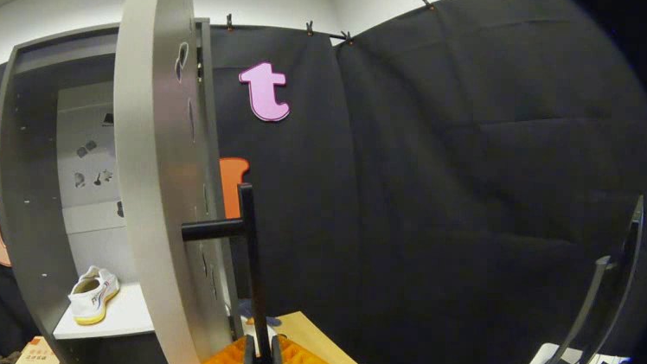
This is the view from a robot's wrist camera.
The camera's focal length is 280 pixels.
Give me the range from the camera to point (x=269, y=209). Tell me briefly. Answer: It's 102.0 cm away.
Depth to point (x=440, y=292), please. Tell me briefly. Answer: Maybe 89.8 cm.
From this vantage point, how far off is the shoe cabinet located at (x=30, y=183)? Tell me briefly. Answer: It's roughly 30.8 cm from the lens.
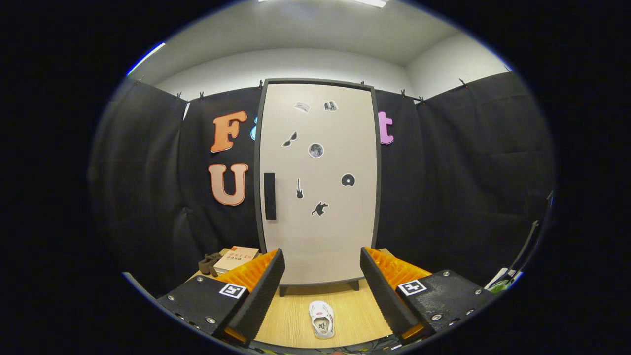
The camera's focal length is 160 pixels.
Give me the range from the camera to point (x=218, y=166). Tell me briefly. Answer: It's 87.7 cm away.
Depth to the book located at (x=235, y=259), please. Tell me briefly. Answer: Maybe 60.7 cm.
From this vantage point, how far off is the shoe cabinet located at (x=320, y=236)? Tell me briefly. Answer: It's roughly 44.4 cm from the lens.
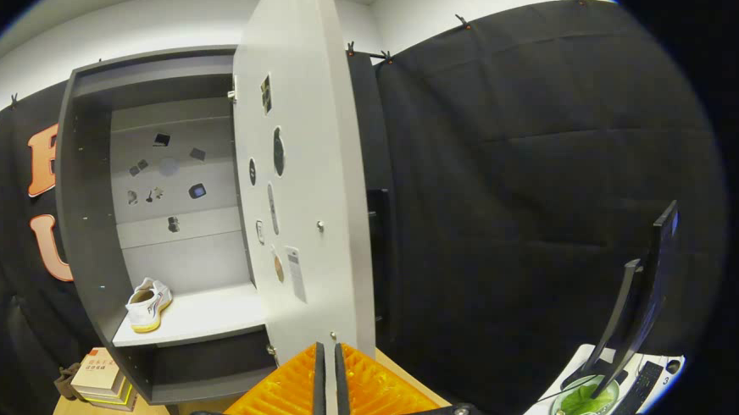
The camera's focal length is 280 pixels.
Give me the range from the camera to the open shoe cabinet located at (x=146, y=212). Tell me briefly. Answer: It's 54.6 cm away.
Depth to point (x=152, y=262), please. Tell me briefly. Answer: Maybe 54.6 cm.
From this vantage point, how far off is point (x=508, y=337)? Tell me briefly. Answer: It's roughly 84.5 cm from the lens.
